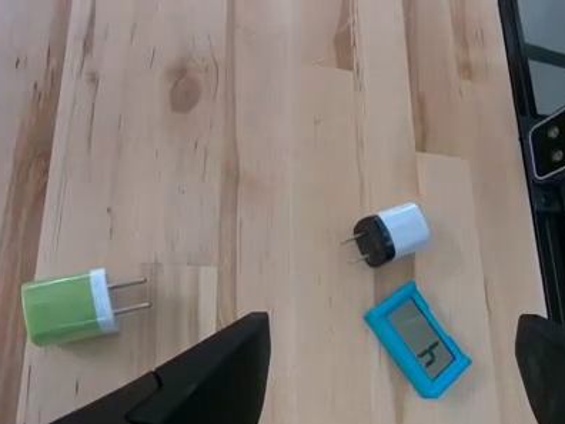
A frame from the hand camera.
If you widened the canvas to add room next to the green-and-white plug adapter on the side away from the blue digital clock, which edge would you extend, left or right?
left

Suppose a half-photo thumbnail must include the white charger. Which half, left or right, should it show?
right

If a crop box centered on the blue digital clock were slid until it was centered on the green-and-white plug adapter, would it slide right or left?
left

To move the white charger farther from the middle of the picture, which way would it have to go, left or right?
right

